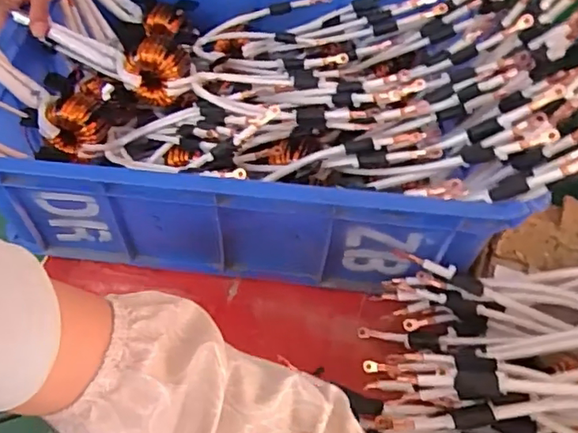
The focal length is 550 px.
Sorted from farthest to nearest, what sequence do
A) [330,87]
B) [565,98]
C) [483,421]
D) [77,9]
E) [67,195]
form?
[77,9] → [330,87] → [67,195] → [565,98] → [483,421]

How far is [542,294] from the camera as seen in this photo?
1.942 feet

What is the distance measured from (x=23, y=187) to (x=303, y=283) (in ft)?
1.15

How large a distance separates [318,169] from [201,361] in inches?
13.72

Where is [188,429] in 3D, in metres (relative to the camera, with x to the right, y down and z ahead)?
(-0.060, 0.124, 0.326)

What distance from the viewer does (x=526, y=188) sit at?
1.714 feet

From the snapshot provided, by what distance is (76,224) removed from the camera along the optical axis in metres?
0.65

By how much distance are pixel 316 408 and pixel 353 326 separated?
1.088 ft

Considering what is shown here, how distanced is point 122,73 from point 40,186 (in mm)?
191

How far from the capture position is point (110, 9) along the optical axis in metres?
0.80

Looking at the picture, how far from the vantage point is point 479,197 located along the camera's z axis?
1.781 feet

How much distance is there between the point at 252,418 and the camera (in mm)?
329

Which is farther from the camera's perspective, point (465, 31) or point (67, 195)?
point (465, 31)

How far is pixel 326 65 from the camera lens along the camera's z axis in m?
0.73

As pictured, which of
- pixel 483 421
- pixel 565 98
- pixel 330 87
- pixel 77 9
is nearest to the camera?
pixel 483 421

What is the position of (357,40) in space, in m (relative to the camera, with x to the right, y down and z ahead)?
(0.092, -0.242, 0.753)

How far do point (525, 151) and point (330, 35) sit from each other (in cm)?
32.9

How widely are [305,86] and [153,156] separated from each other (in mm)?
213

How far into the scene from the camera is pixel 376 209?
0.54m

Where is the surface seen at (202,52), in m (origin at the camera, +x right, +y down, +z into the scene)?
(-0.131, -0.250, 0.809)

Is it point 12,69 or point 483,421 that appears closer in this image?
point 483,421

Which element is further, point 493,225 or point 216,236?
point 216,236

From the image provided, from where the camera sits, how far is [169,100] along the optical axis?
68.4 centimetres
